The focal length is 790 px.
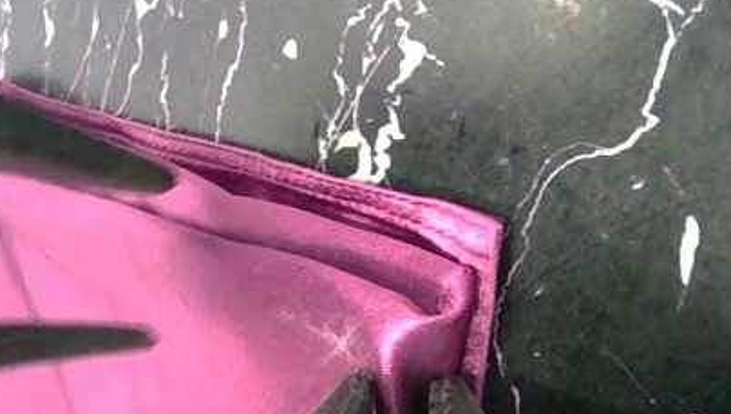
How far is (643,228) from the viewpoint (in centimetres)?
12.1

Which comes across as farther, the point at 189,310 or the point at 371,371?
the point at 189,310

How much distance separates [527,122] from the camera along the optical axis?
0.137m

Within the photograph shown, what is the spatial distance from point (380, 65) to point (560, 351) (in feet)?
0.224

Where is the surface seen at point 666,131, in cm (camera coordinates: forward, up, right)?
(11.9, 1.2, 4.6)

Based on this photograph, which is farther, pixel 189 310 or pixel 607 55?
pixel 189 310

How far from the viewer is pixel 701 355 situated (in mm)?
114

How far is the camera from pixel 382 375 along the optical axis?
0.151 meters

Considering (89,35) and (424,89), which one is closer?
(424,89)

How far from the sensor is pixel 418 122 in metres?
0.156

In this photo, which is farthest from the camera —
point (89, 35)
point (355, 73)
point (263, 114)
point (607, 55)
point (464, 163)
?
point (89, 35)

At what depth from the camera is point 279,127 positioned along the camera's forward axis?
0.613 feet

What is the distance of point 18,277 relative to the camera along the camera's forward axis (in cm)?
28.0

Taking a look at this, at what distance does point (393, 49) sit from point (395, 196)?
1.14 inches

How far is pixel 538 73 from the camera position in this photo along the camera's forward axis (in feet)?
0.445

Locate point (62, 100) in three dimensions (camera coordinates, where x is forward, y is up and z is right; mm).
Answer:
(266, 33, -96)

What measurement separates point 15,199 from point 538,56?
0.646ft

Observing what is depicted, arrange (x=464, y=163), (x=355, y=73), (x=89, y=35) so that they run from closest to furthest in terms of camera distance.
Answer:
(x=464, y=163), (x=355, y=73), (x=89, y=35)

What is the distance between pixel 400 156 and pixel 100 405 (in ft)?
0.485

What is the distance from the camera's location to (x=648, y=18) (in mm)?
121

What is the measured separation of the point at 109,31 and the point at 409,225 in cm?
13.1

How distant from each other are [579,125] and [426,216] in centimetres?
3.6

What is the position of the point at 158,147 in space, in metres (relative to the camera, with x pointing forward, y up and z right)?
(0.219, 0.015, -0.055)
